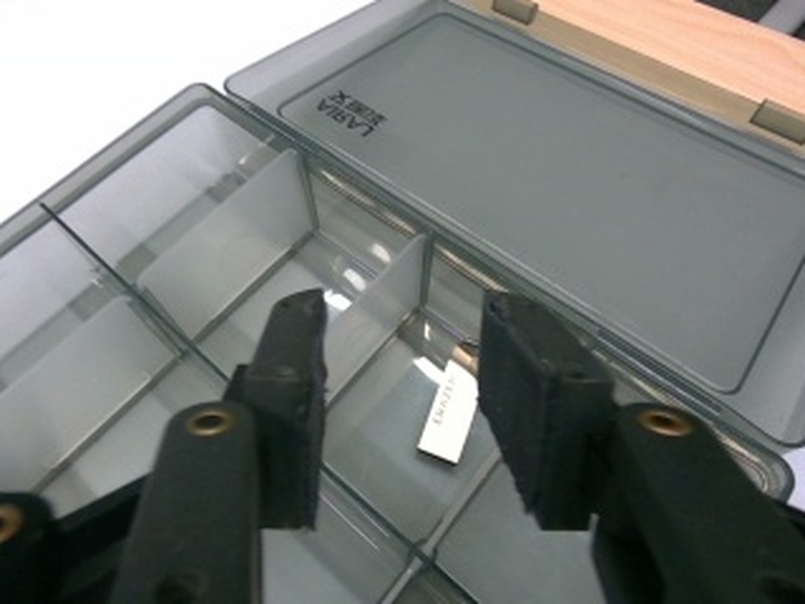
longest side of the label seen at (449,424) ... 1.0 inches
width of the label seen at (449,424) in scene ... 0.5 inches
the small metal clip seen at (781,119) distance from lens ... 7.7 inches
distance camera to the label seen at (449,424) ... 6.2 inches
